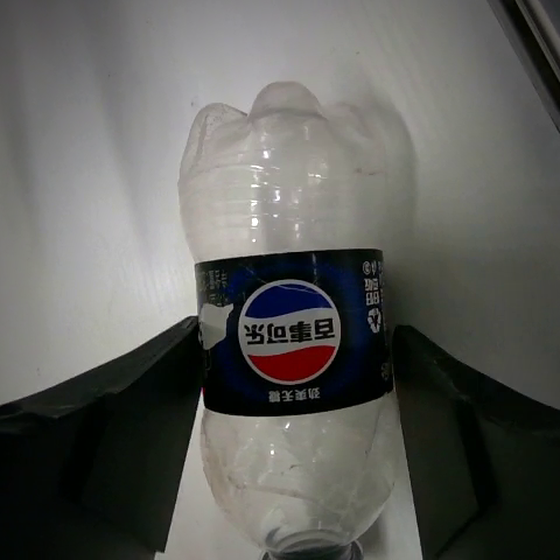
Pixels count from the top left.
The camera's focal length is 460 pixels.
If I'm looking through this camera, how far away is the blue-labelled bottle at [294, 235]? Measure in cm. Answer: 12.0 centimetres
